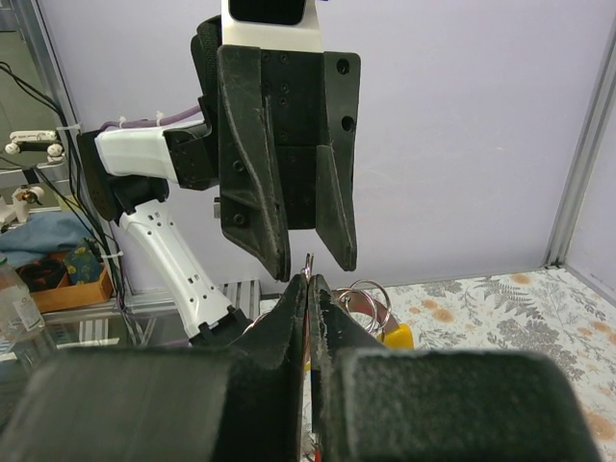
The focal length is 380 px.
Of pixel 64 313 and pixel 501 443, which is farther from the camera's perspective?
pixel 64 313

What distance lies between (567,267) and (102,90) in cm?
105.0

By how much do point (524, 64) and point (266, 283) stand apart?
690 mm

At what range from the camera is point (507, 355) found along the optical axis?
0.034 m

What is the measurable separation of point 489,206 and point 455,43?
1.173 ft

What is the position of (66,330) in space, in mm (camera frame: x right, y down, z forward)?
(-494, 193, 753)

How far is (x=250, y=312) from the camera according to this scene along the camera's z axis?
76.7cm

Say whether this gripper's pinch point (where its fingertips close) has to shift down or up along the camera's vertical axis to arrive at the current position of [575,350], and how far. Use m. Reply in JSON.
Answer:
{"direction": "down", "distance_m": 0.181}

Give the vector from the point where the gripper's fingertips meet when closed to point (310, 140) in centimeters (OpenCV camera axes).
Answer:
(0.0, -7.3, 6.5)

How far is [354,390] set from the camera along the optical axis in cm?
3.3

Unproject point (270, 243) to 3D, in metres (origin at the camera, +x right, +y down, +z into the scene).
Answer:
(-0.017, 0.004, 0.158)

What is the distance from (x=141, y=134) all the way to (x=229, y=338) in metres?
0.280

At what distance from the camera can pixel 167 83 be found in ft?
2.124

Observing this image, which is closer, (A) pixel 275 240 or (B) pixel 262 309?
(A) pixel 275 240

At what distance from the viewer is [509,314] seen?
2.405 ft

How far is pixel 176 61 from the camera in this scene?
0.633 metres

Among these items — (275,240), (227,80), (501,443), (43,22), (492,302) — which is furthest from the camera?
(492,302)

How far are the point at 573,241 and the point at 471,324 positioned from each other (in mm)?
386

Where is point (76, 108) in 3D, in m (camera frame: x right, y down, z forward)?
(-0.409, -0.221, 0.648)

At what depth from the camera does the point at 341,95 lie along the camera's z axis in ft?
0.648

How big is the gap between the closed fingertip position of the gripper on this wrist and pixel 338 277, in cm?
74.1

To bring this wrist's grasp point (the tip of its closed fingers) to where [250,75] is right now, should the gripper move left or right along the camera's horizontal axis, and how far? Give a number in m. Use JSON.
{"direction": "left", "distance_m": 0.029}

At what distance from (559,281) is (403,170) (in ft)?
1.400

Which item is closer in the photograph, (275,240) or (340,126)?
(275,240)

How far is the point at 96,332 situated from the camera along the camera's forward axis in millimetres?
749

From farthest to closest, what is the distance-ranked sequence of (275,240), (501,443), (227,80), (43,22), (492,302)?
(492,302) → (43,22) → (227,80) → (275,240) → (501,443)

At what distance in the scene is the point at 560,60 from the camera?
711 mm
